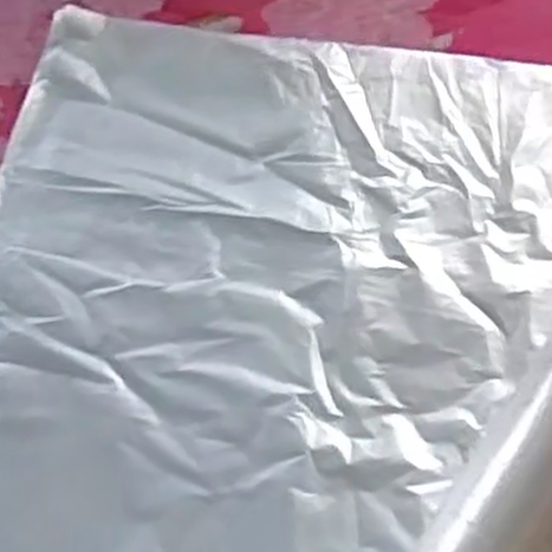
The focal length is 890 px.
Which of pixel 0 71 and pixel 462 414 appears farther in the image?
pixel 0 71

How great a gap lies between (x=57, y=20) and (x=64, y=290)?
0.14 m

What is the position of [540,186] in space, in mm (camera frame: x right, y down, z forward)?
(118, -40, 388)

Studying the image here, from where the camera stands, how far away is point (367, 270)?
1.247 feet

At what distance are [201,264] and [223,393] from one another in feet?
0.19

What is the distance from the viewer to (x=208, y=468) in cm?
36.2

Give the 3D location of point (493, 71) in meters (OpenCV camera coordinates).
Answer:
(0.104, -0.097, 0.412)

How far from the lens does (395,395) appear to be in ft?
1.18

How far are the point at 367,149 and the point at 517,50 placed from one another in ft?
0.32

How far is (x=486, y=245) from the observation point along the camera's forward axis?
0.38m

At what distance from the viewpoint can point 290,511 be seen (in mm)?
349

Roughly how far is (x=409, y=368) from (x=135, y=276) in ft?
0.41

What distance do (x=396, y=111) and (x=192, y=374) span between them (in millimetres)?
151

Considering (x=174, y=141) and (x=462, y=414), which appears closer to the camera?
(x=462, y=414)

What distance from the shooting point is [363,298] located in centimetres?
37.5

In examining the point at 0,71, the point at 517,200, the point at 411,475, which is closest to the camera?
the point at 411,475

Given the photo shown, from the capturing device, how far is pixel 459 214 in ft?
1.27

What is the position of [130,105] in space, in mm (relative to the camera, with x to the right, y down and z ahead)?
(-69, -82, 427)

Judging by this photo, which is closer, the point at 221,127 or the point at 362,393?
the point at 362,393

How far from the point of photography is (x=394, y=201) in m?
0.39

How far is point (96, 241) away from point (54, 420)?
3.08 inches

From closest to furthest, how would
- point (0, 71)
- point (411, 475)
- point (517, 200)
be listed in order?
point (411, 475), point (517, 200), point (0, 71)

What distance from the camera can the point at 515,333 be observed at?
0.36 meters
